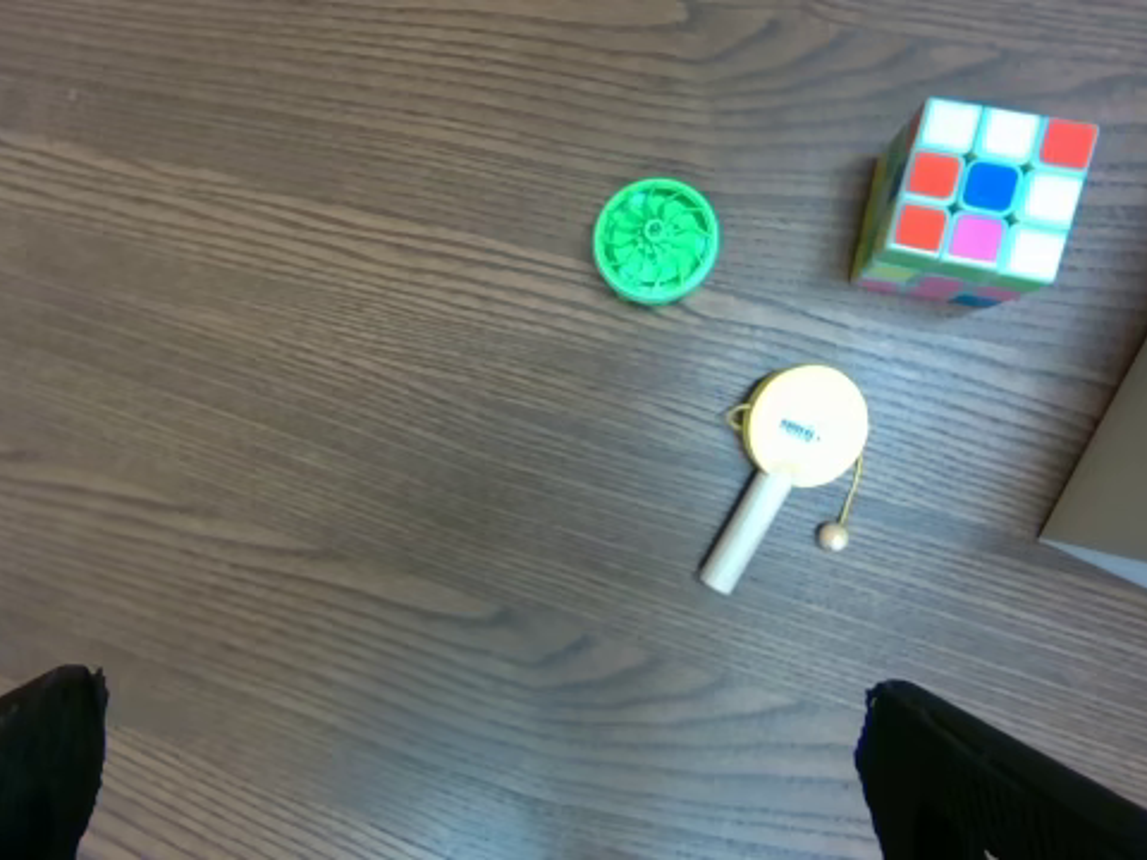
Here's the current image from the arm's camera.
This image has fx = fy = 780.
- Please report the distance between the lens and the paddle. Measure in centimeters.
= 31.6
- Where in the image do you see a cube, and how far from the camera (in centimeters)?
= column 983, row 197, 26.7 cm
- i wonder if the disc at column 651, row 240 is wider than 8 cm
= No.
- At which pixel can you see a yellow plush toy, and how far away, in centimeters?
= Yellow plush toy not visible.
